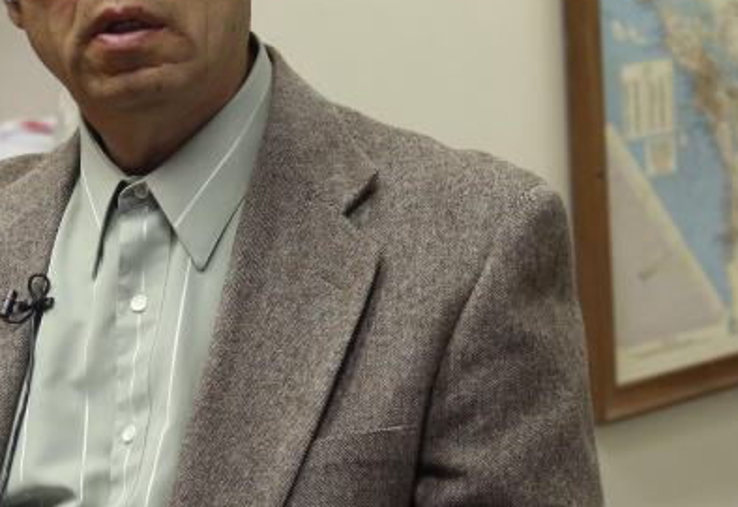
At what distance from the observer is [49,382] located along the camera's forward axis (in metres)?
1.96

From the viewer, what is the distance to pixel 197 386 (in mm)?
1863

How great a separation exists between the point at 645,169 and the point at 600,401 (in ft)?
1.25

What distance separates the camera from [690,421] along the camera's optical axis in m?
3.43

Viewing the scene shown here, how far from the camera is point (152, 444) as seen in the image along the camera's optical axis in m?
1.89

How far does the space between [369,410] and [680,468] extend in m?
1.74

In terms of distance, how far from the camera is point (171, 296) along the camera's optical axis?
195cm

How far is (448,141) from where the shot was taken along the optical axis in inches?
121

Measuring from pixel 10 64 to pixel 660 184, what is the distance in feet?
3.59

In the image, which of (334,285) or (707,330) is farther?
(707,330)

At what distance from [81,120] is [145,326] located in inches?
10.1

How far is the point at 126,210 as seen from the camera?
78.8 inches

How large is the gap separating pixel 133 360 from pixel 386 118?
114 cm

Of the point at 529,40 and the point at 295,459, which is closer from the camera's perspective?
the point at 295,459

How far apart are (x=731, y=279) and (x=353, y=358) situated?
1.73 metres

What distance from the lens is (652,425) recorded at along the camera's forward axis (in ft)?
11.0

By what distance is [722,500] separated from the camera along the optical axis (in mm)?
3525

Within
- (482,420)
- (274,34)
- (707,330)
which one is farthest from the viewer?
(707,330)

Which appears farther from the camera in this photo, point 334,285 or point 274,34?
point 274,34

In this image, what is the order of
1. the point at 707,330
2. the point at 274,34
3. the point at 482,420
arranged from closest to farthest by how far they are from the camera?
the point at 482,420
the point at 274,34
the point at 707,330

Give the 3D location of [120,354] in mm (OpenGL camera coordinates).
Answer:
(-229, -94, -1944)

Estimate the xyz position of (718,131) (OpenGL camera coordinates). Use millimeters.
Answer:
(581, 203, -3407)

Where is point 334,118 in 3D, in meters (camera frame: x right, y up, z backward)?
(-0.03, 0.13, -1.99)
